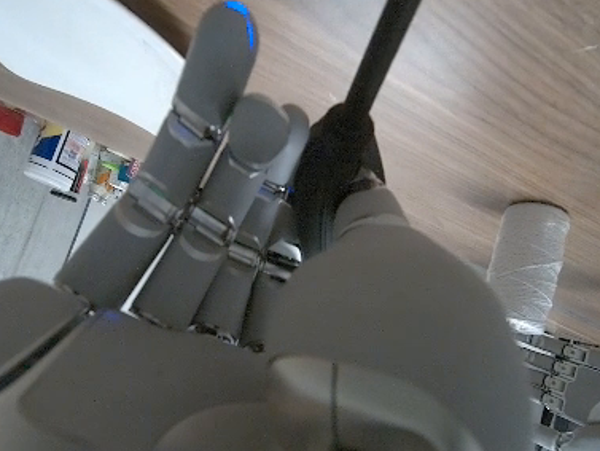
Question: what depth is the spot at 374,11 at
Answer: 19.4 cm

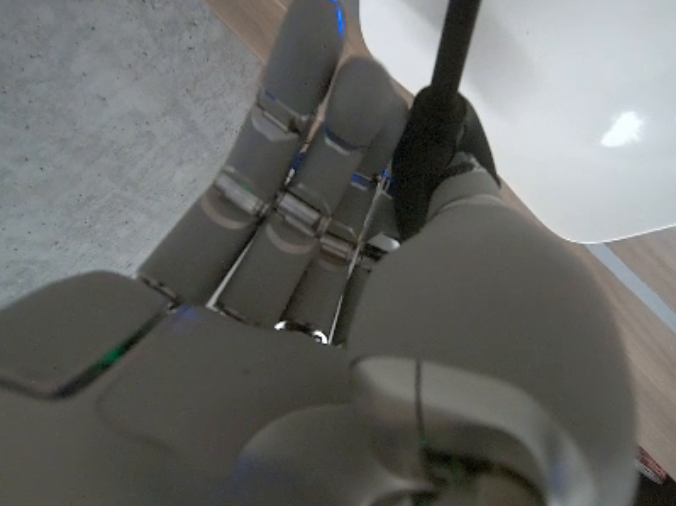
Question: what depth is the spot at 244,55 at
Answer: 71.7 cm

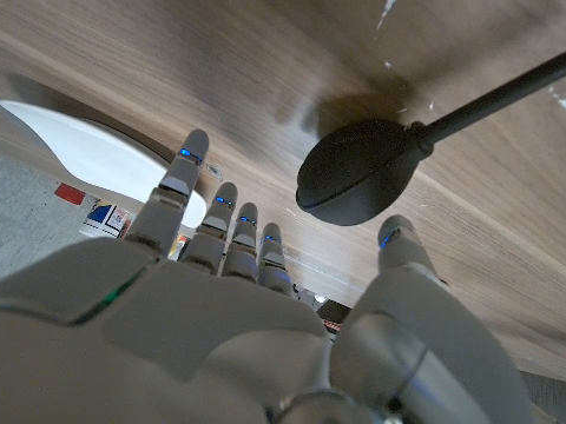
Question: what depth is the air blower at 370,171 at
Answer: 12.7 cm

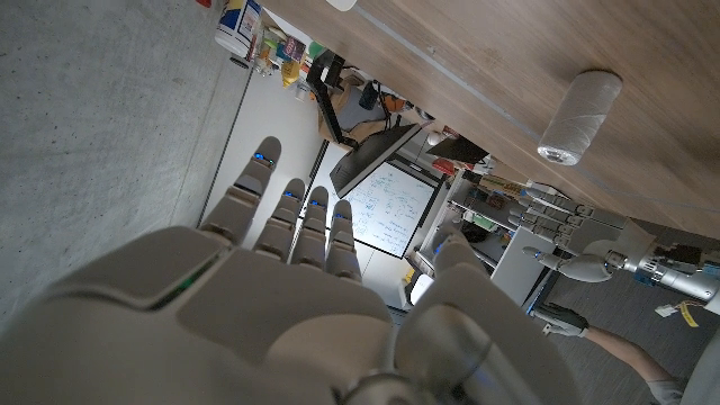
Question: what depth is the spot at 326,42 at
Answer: 62.5 cm

